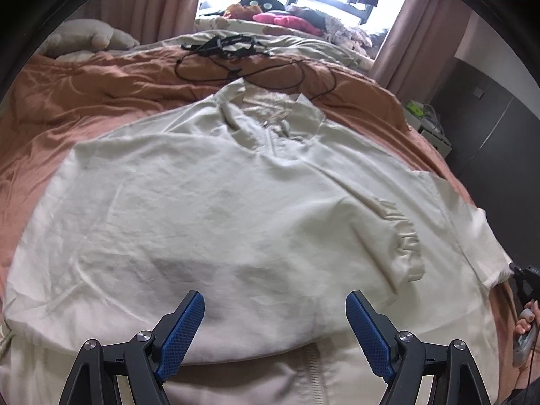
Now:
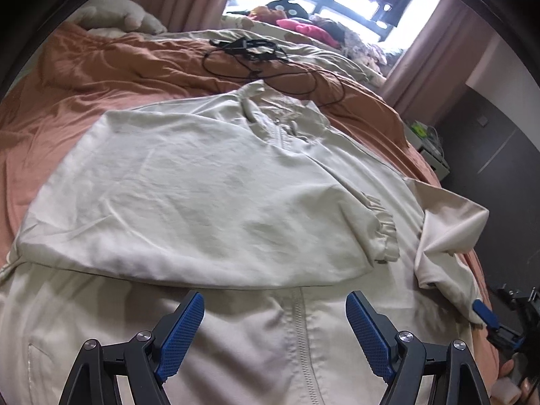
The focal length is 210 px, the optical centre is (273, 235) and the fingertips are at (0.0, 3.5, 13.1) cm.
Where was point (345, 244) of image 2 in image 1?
[363, 275]
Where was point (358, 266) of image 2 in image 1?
[381, 299]
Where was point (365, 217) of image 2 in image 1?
[384, 236]
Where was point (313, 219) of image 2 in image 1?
[322, 248]
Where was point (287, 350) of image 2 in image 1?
out of view
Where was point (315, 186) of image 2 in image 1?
[320, 203]
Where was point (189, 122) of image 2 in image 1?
[160, 144]
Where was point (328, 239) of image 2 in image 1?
[343, 272]
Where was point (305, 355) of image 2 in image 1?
out of view
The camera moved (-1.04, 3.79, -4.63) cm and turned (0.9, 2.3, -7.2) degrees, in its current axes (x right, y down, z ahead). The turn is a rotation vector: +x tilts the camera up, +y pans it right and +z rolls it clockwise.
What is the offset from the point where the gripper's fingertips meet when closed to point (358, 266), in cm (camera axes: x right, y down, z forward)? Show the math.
Match in image 1: (381, 299)
Lens distortion: too large to triangulate
Depth by eye ~ 21.1 cm
Right of the camera ~ 9.2 cm
Down from the camera ~ 3.3 cm
From the fingertips = (right, down, depth) - fingertips = (9.2, 3.3, 21.1) - (0.0, 3.5, 13.1) = (9.2, -0.2, 8.0) cm
Would the fingertips close on that exact spot? no
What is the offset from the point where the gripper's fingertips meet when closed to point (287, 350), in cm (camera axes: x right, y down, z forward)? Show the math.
Match in image 1: out of view, so can't triangulate
Depth by eye ~ 15.0 cm
Right of the camera ~ 1.1 cm
Down from the camera ~ 9.3 cm
From the fingertips = (right, down, depth) - fingertips = (1.1, 9.3, 15.0) - (0.0, 3.5, 13.1) = (1.1, 5.8, 1.9) cm
Would the fingertips close on that exact spot? no
